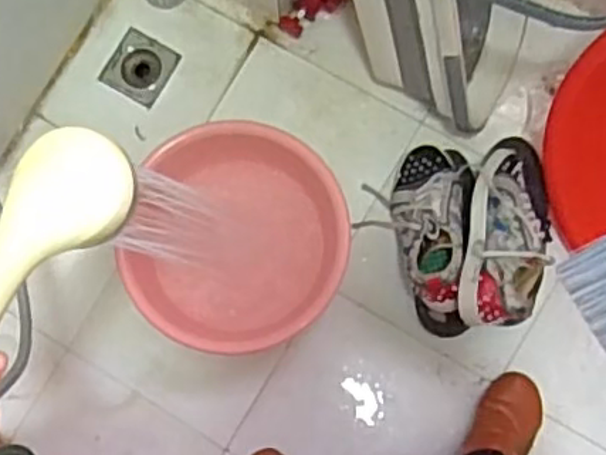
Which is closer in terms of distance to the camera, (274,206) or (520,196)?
(520,196)

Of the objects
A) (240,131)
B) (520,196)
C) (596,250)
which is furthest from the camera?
(240,131)

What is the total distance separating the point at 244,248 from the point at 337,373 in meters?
0.24

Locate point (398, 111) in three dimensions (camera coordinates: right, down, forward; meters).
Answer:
(0.150, -0.185, 1.343)

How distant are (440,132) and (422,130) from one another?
0.03m

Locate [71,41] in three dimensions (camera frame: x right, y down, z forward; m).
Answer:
(-0.391, -0.312, 1.361)

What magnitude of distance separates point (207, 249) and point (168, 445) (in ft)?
1.03

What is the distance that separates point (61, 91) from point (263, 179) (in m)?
0.39

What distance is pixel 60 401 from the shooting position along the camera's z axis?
1259 millimetres

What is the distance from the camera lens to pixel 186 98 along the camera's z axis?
1.36 meters

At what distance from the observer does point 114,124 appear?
4.452ft

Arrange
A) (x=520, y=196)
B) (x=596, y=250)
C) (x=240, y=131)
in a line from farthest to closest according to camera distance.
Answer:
(x=240, y=131) > (x=520, y=196) > (x=596, y=250)

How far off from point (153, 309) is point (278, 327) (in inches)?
7.81

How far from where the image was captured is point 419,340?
49.97 inches

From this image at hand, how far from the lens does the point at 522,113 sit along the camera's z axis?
1360 millimetres

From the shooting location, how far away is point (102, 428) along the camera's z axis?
1.26 m

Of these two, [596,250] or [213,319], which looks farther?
[213,319]

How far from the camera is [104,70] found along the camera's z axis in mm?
1375

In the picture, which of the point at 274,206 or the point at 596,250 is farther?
the point at 274,206

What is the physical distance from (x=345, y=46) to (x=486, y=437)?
65.1 centimetres

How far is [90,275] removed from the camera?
1.29 m

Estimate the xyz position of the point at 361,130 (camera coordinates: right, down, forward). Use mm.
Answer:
(92, -157, 1347)

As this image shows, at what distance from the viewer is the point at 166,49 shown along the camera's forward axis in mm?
1382
